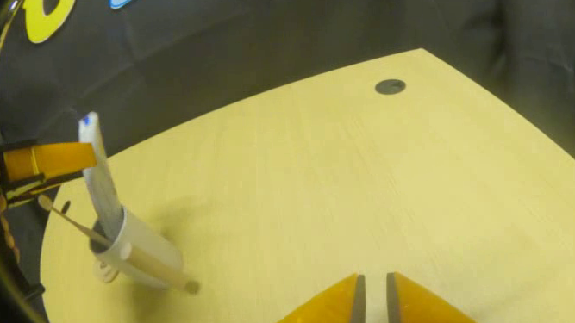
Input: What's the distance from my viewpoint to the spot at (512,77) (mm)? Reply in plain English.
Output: In camera coordinates, the spot at (512,77) has a depth of 421mm.
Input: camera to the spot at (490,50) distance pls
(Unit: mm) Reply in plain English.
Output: Judging by eye, the spot at (490,50) is 468mm from the camera.
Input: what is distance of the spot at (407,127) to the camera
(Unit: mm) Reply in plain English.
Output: The distance between the camera and the spot at (407,127) comes out to 362mm.
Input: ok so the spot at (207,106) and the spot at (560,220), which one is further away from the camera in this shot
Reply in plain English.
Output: In terms of distance to the camera, between the spot at (207,106) and the spot at (560,220) the larger belongs to the spot at (207,106).
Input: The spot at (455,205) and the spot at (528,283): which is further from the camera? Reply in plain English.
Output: Looking at the spot at (455,205) and the spot at (528,283), the one further back is the spot at (455,205).
